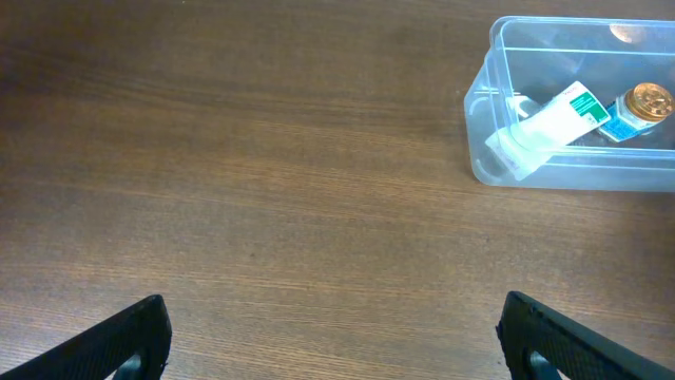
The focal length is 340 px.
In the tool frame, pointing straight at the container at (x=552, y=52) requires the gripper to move up.
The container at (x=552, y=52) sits 367 mm from the gripper's fingertips.
